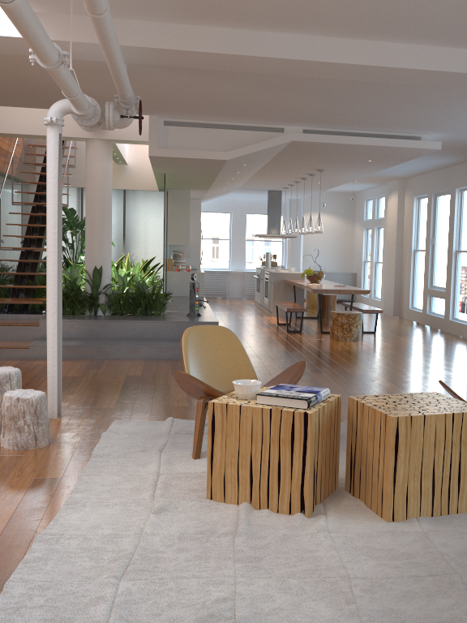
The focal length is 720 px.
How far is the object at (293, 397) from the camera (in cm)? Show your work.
Edge pixels: (260, 391), (327, 398)
Physical span: about 34.6 cm
Span in pixels = sqrt((327 - 260)^2 + (398 - 391)^2) = 67 px
Distance = focal length * physical span / span in pixels = 720 * 34.6 / 67 = 371.8 cm
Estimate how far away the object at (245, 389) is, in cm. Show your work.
Edge pixels: (232, 383), (261, 383)
Physical span: about 15.1 cm
Span in pixels = 261 - 232 = 29 px
Distance = focal length * physical span / span in pixels = 720 * 15.1 / 29 = 374.9 cm
